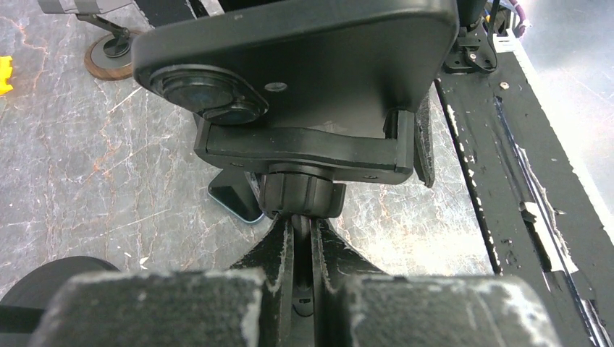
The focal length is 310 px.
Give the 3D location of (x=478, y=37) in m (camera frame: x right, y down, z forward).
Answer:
(0.225, -0.185, 0.420)

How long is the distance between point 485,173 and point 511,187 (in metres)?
0.029

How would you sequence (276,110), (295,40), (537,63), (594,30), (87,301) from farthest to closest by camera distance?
(594,30) → (537,63) → (276,110) → (295,40) → (87,301)

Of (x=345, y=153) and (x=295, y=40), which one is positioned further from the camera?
(x=345, y=153)

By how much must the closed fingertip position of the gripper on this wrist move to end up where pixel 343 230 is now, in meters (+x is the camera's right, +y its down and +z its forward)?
(0.033, 0.037, 0.161)

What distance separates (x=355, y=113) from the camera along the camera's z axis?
4.10 inches

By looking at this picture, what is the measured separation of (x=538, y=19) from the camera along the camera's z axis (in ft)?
1.489

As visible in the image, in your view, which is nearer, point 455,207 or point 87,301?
point 87,301

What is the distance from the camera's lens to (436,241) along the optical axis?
0.998ft

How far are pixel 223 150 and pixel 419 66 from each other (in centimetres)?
6.5

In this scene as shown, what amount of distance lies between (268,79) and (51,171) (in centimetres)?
38.5

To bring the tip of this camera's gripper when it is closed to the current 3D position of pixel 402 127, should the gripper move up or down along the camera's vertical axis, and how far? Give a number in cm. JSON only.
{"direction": "up", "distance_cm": 3.4}

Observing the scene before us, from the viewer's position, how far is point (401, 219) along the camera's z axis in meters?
0.315

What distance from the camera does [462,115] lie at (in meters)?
0.375

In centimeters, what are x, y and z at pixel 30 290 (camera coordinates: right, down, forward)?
(-24.5, 10.2, 27.1)

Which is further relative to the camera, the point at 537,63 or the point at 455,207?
the point at 537,63

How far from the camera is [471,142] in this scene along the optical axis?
0.357m

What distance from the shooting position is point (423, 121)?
0.133m

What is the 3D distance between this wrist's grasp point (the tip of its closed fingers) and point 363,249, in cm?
17.0

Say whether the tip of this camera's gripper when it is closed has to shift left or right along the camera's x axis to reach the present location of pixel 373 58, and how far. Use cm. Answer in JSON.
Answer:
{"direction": "right", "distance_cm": 1.7}

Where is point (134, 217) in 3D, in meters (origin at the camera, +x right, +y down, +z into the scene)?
(-0.182, 0.044, 0.319)

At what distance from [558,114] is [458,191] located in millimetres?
172

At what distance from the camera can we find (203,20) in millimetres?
67

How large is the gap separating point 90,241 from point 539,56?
1.913ft

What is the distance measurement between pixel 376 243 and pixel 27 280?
319 millimetres

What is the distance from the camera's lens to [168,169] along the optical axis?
345 millimetres

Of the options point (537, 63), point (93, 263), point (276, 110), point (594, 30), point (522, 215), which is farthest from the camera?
point (594, 30)
